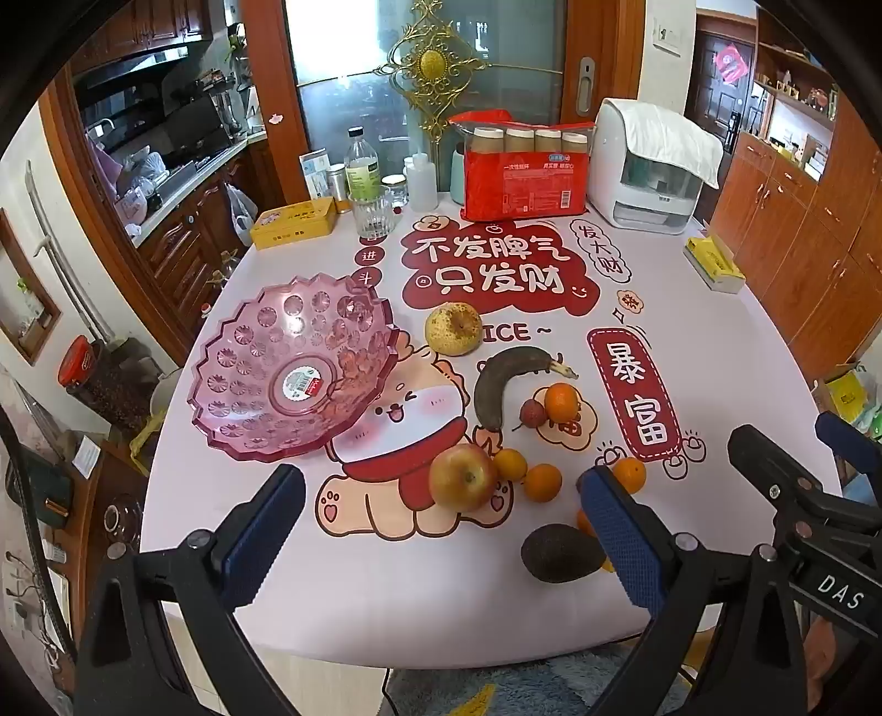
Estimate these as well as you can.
Ignore everything else; how wide is the apple? Round it.
Answer: Edge to edge, the apple spans 0.06 m.
Between the apple and the pink fruit plate, which is nearer the lens?
Answer: Of the two, the pink fruit plate and the apple, the one nearest the camera is the apple.
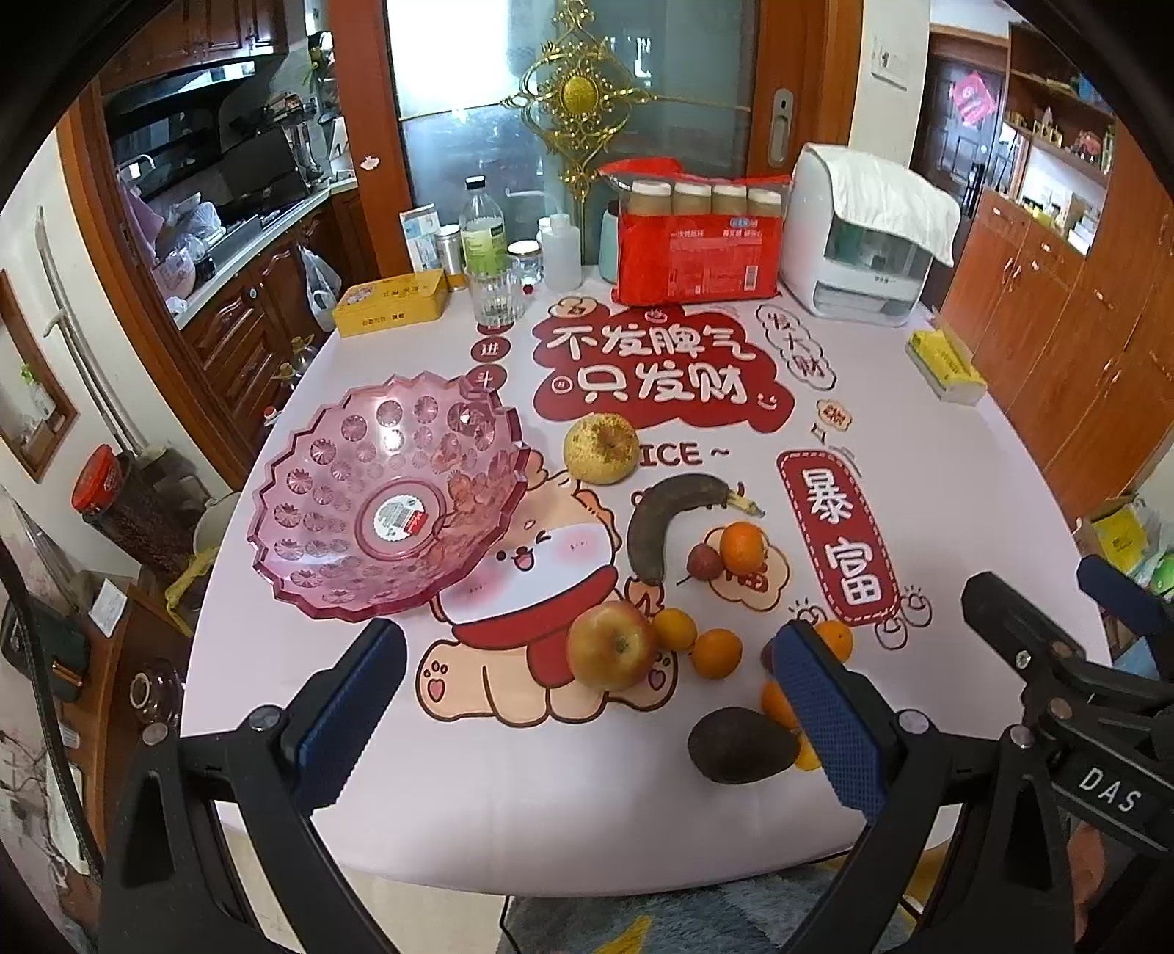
Between the pink bowl and the apple, which is nearer the lens?
Answer: Of the two, the apple and the pink bowl, the one nearest the camera is the apple.
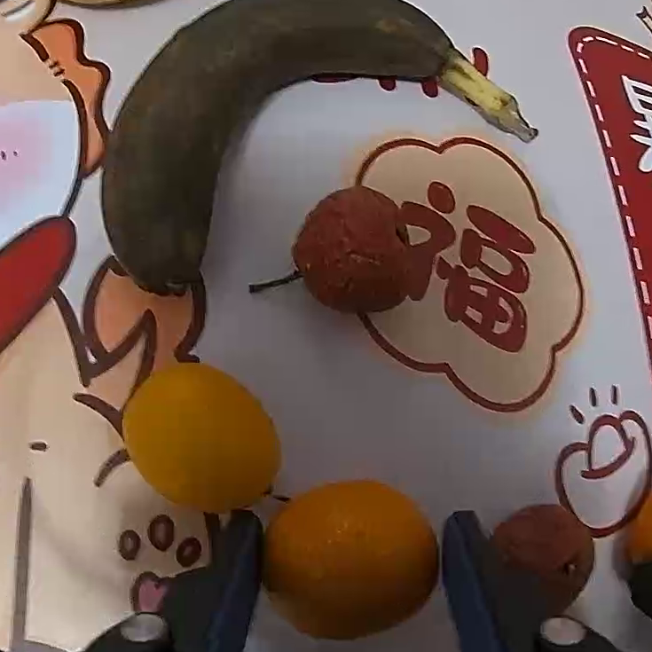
Between the blackened banana and the small yellow citrus at <349, 550>, which is nearer the lens?
Answer: Of the two, the small yellow citrus at <349, 550> and the blackened banana, the one nearest the camera is the small yellow citrus.
